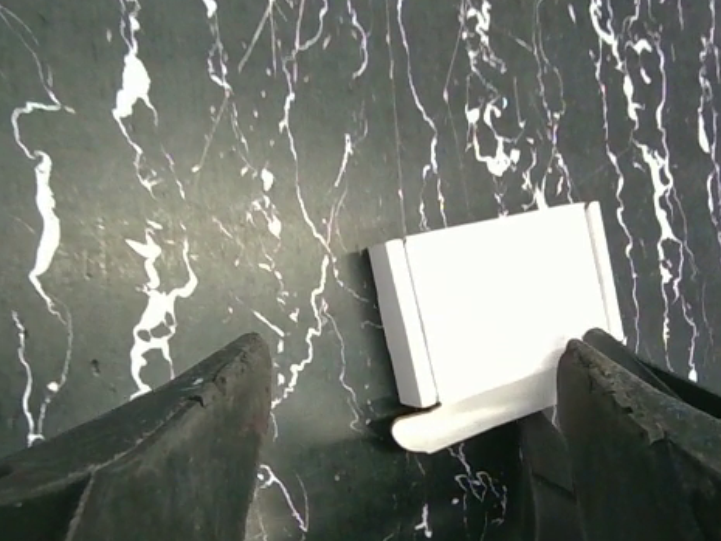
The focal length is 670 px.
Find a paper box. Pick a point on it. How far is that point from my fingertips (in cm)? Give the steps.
Where the fingertips would meet: at (411, 345), depth ≈ 14.9 cm
Paper box: at (506, 295), depth ≈ 33.6 cm
Forward = object depth - fingertip depth = 33.6 - 14.9 = 18.7 cm
Right of the fingertips ≈ 4.4 cm
Down from the fingertips ≈ -0.3 cm
Straight-line distance = sqrt(forward^2 + right^2 + down^2) = sqrt(18.7^2 + 4.4^2 + (-0.3)^2) = 19.2 cm
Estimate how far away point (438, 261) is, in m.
0.32
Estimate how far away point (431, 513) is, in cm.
33.7
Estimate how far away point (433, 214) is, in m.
0.35
